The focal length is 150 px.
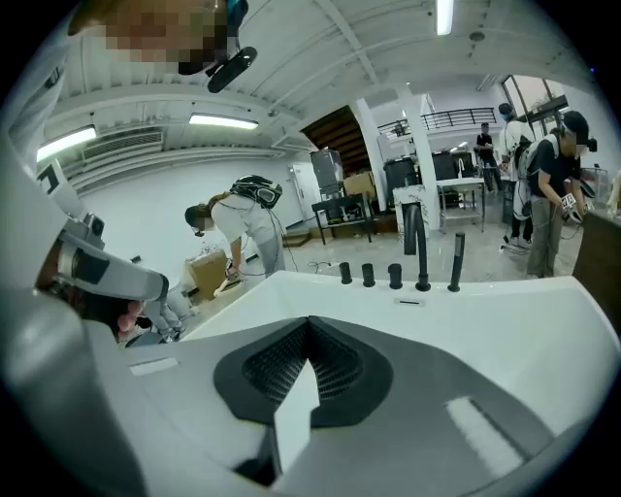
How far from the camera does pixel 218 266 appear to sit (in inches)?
84.64

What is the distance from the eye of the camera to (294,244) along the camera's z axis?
346.1 cm

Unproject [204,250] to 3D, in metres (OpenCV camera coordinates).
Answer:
(-1.849, 0.063, 2.258)

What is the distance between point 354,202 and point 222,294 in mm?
2267

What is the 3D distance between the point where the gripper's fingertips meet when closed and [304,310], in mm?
726

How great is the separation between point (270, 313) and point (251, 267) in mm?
2419

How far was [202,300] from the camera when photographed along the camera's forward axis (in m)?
2.125

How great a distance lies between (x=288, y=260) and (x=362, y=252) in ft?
4.332

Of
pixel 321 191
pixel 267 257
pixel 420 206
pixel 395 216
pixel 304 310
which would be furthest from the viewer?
pixel 321 191

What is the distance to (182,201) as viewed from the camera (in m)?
2.283

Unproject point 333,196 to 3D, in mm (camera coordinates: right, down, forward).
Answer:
(475, -1042, 2914)

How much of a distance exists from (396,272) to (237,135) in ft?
12.620

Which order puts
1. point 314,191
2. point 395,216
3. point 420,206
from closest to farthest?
1. point 420,206
2. point 395,216
3. point 314,191

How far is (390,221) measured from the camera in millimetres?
2557

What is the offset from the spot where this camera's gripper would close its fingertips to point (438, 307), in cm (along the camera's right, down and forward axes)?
(43.3, 14.7, 27.4)

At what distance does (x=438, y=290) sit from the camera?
15.48 inches

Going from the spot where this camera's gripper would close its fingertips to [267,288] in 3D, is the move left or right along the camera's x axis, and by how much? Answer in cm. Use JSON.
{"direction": "left", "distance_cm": 24.4}

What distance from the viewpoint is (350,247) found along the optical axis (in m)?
2.497

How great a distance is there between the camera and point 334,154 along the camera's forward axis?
9.948 ft

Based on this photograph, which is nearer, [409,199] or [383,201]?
[409,199]

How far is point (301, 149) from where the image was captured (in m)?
4.028

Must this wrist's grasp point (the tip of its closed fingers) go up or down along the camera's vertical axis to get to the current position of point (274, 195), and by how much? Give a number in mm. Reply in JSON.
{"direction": "up", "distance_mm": 492}

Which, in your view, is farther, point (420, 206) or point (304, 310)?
point (420, 206)

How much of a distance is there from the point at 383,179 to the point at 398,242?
5.121 feet

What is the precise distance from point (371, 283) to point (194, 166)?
371.5 cm

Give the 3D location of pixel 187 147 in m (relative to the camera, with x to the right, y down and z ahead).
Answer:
(-2.556, -2.098, 2.189)

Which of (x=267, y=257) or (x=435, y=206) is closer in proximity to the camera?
(x=267, y=257)
